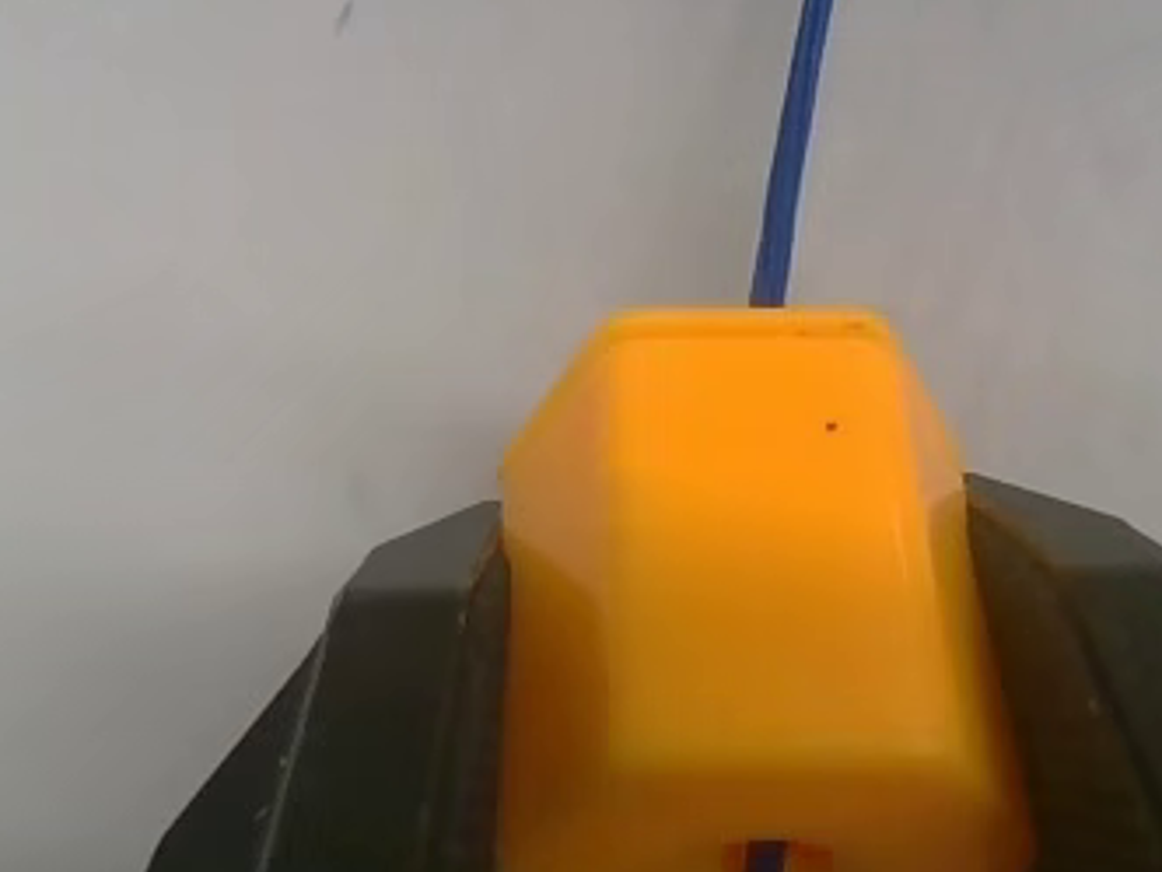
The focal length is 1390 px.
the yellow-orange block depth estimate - 7.7 centimeters
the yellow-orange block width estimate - 2.8 centimeters
